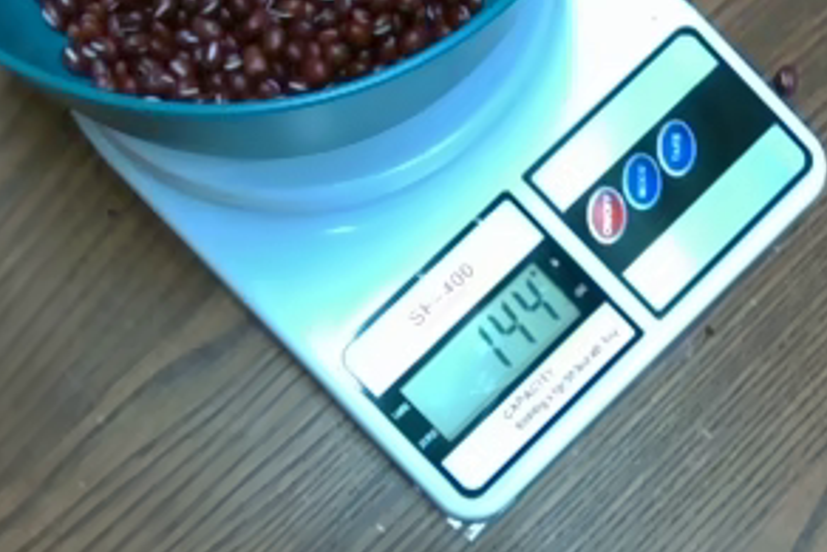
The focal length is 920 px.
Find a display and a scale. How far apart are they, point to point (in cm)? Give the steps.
Display: at (511, 332), depth ≈ 25.4 cm
Scale: at (477, 259), depth ≈ 25.5 cm
Difference across the image ≈ 2.2 cm
Depth difference = 25.5 - 25.4 = 0.1 cm
Straight-line distance = √(difference across the image² + depth difference²) = √(2.2² + 0.1²) = 2.2 cm
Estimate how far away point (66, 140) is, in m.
0.28
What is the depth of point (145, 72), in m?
0.23
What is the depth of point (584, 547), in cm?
26.3
